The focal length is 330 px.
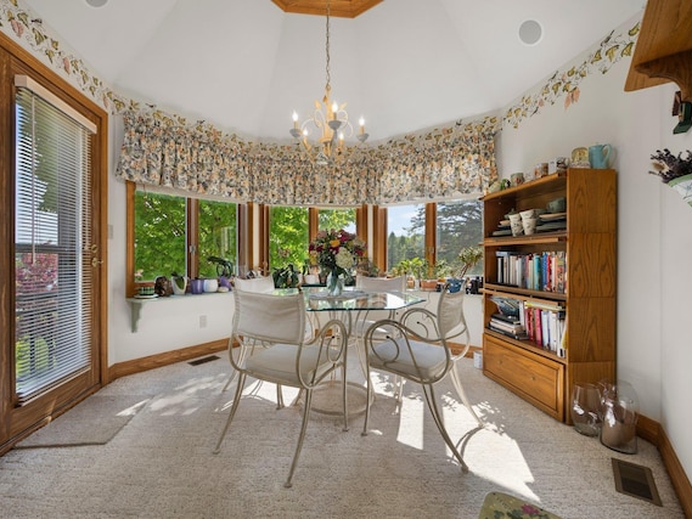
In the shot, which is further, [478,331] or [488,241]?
[478,331]

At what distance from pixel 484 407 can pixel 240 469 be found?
5.65ft

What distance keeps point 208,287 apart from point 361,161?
2443 millimetres

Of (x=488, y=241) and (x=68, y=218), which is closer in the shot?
(x=68, y=218)

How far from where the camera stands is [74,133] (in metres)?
2.39

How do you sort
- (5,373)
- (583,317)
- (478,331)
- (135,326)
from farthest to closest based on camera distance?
(478,331), (135,326), (583,317), (5,373)

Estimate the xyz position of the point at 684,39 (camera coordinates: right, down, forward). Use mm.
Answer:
(1187, -777, 1238)

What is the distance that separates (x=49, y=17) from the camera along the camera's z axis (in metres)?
2.03

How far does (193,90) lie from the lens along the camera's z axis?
328 centimetres

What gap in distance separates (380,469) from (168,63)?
142 inches

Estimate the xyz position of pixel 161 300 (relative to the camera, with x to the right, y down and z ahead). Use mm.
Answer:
(-1797, 399, 3106)

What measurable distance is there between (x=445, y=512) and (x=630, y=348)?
1.66 metres

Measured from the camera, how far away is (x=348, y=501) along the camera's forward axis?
4.92 ft

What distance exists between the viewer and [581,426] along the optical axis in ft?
6.98

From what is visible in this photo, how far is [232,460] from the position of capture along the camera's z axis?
1.76m

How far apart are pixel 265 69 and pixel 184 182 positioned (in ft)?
4.99

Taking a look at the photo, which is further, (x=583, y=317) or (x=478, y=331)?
(x=478, y=331)

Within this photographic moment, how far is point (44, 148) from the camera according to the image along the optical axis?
2072mm

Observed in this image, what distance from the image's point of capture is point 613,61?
7.67ft

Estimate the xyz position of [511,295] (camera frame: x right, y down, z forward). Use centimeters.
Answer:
(132, 29, 275)

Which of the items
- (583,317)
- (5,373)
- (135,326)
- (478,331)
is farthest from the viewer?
(478,331)

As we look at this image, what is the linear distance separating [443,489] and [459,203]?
9.94 feet

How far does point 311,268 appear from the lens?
4.25 m
